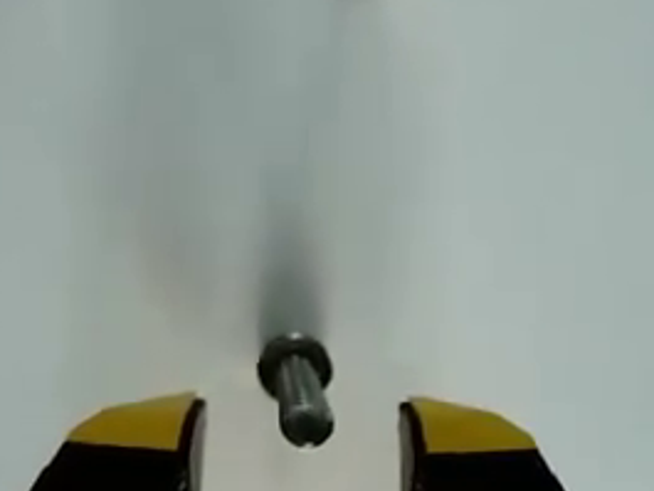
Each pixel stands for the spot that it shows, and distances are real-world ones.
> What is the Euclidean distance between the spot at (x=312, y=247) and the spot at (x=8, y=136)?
0.101 metres
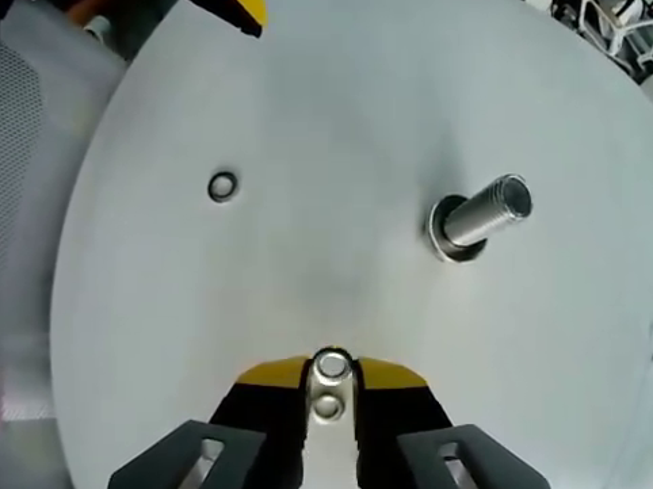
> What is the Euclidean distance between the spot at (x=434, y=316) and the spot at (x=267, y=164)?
0.126 metres
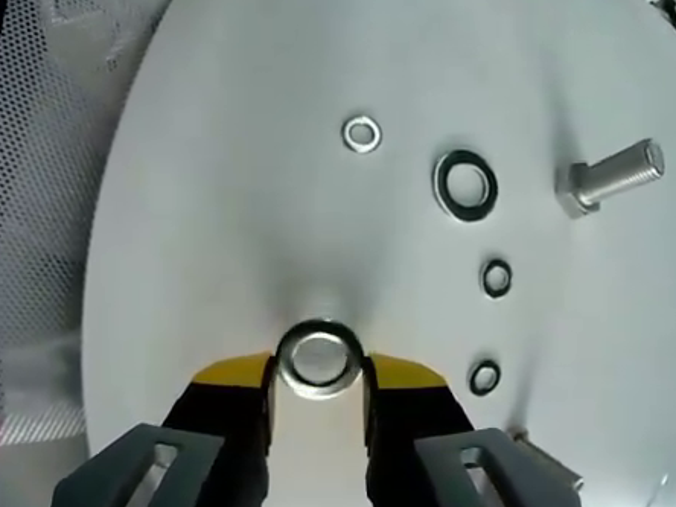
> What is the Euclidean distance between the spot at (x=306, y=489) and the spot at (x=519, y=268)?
0.152 metres
